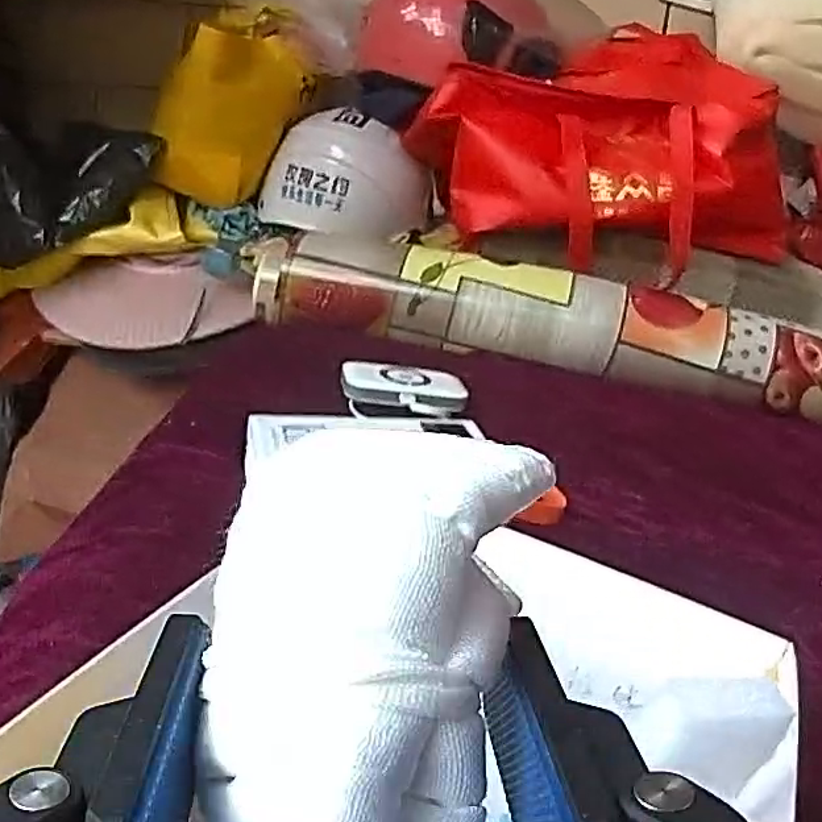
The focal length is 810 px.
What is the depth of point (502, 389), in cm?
67.6
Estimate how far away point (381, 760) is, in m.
0.087
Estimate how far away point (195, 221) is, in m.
0.951
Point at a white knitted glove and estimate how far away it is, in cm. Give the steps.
Location: (358, 634)
Edge pixels: (205, 679), (483, 738)
Size in the image = sqrt((483 - 205)^2 + (738 - 679)^2) = 284 px
Physical size ≈ 3.6 cm
Depth = focal length * physical size / size in the image = 810 * 3.6 / 284 = 10.3 cm
